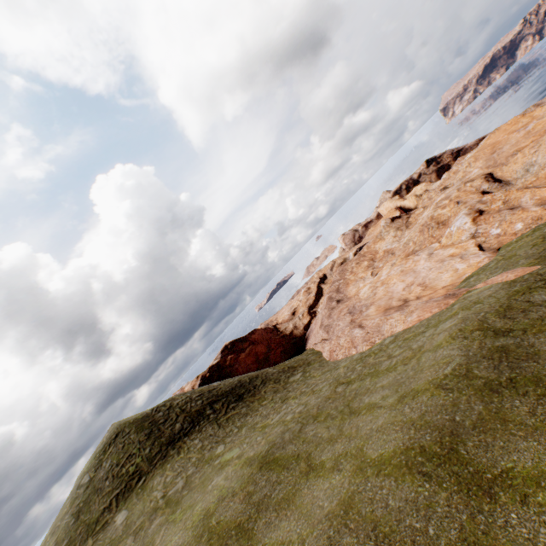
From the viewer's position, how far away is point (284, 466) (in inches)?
439

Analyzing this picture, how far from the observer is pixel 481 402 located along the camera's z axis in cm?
762

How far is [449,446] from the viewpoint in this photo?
6.86 m

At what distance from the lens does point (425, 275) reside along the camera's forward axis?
76.5 feet

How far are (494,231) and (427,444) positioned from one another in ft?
66.4

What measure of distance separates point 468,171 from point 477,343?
3572cm

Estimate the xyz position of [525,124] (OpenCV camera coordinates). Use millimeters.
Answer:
(30069, -17757, 32562)

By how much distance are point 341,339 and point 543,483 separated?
19.1 metres

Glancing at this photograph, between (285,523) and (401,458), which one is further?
(285,523)

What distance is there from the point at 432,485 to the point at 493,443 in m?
1.82

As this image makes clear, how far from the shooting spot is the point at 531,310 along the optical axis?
33.4 ft

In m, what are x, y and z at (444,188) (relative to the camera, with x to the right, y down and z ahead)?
(25.57, -12.56, 40.81)

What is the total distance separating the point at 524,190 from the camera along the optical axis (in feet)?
69.2

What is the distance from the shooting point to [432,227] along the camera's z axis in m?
28.4

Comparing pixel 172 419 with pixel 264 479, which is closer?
pixel 264 479

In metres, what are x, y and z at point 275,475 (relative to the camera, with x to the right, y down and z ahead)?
(0.12, 7.96, 10.73)

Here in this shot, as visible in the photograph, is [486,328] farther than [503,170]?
No

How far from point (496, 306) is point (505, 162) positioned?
23589 mm

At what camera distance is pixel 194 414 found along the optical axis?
24156 millimetres

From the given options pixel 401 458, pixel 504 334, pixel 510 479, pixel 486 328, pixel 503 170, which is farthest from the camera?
pixel 503 170

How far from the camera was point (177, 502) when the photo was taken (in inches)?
603

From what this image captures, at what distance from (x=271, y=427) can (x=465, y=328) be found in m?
12.0

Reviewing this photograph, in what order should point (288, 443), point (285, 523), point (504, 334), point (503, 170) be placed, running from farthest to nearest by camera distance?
point (503, 170) → point (288, 443) → point (504, 334) → point (285, 523)
